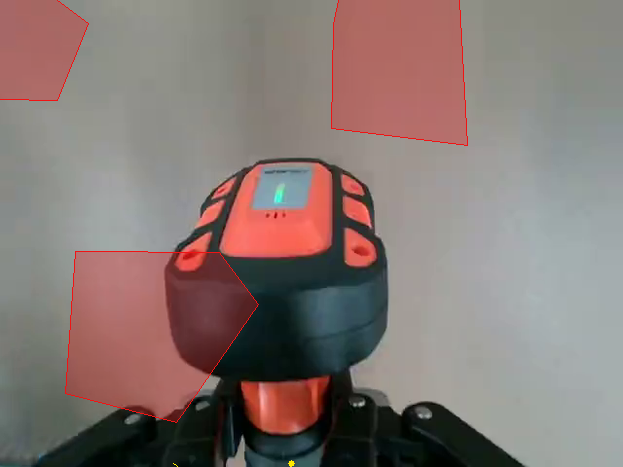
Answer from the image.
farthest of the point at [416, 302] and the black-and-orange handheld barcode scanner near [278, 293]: The point at [416, 302].
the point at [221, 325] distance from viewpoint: 9.6 cm.
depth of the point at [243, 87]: 36.2 cm.
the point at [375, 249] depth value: 11.3 cm.
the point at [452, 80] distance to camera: 33.8 cm.
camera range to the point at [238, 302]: 9.4 cm.
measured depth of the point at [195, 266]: 10.4 cm.
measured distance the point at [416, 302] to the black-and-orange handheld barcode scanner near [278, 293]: 32.8 cm.
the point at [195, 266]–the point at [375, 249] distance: 5.2 cm.
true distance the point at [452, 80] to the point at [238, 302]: 32.3 cm.
